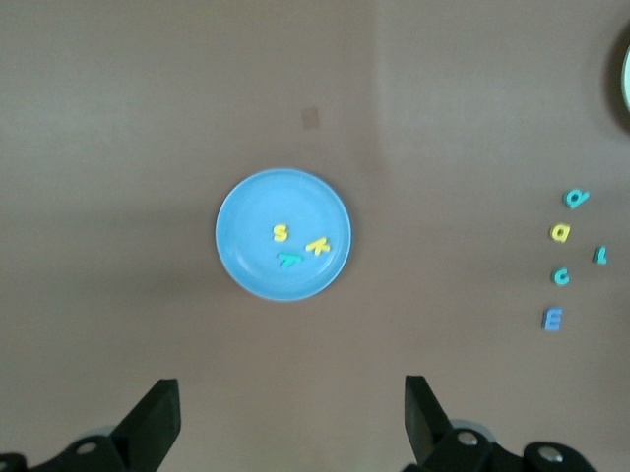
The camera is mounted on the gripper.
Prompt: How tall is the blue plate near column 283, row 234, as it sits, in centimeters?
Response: The blue plate near column 283, row 234 rises 1.9 cm from the table.

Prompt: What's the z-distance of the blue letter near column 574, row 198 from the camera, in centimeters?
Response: The distance between the lens and the blue letter near column 574, row 198 is 57.2 cm.

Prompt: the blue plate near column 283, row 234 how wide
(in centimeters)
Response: Measured across, the blue plate near column 283, row 234 comes to 19.8 cm.

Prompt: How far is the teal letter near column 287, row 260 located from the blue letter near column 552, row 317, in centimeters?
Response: The teal letter near column 287, row 260 and the blue letter near column 552, row 317 are 43.8 cm apart.

